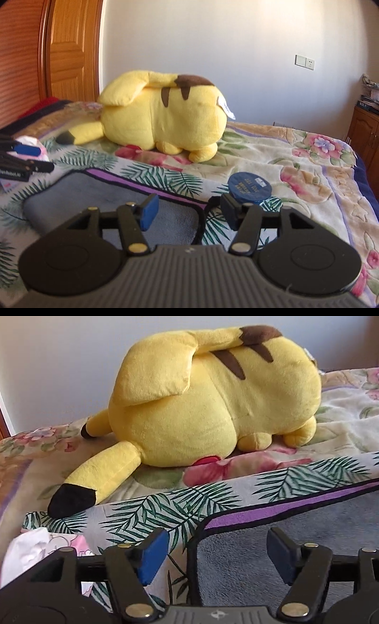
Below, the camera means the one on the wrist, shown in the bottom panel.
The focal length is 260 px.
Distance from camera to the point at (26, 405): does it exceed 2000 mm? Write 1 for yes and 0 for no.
0
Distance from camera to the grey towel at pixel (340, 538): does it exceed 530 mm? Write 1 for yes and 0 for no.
0
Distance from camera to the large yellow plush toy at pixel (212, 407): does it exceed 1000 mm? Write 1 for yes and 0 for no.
0
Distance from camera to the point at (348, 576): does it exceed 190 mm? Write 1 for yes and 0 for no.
0
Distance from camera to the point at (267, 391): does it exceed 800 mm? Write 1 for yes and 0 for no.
0
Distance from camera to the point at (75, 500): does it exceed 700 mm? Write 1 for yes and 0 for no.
0
